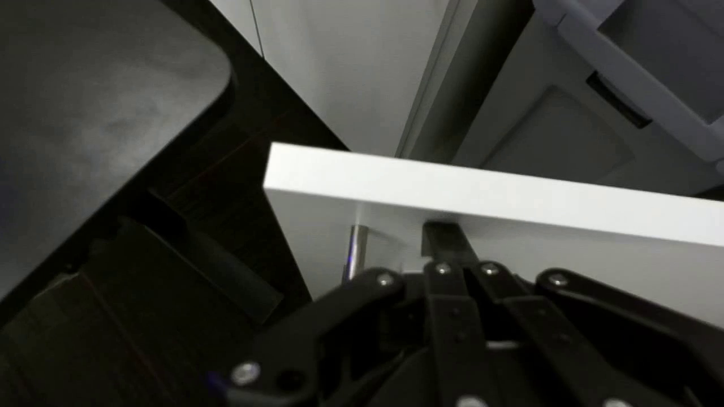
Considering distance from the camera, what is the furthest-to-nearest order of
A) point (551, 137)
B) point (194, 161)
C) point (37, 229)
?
point (194, 161) > point (551, 137) > point (37, 229)

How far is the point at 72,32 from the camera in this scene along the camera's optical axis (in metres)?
0.221

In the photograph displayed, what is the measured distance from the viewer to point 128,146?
0.204 metres

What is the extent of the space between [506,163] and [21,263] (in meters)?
0.659

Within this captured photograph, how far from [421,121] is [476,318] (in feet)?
2.087

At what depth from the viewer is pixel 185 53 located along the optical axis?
0.734ft

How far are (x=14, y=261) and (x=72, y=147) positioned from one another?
57 mm

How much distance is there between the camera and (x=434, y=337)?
0.295 feet

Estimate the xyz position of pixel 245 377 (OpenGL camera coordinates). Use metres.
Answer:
(-0.024, -0.035, -0.084)

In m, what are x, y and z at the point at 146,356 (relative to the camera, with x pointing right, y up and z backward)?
(-0.435, -0.303, -0.828)

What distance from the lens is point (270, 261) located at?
977mm

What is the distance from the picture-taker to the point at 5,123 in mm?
202

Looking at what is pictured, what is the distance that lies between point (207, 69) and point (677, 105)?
39.0 cm

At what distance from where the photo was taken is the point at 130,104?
21.1 cm

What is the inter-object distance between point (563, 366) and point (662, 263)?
0.134 metres

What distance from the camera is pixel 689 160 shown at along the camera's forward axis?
1.372 ft

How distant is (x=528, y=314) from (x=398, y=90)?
597 millimetres

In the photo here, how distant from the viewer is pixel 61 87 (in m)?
0.211

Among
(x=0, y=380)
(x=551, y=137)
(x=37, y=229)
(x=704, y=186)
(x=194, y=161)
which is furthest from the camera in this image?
(x=194, y=161)

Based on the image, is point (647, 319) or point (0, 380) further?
point (0, 380)

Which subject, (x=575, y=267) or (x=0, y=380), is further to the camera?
(x=0, y=380)

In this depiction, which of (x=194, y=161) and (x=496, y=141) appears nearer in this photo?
(x=496, y=141)

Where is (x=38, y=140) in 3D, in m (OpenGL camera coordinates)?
(-0.158, 0.032, -0.201)
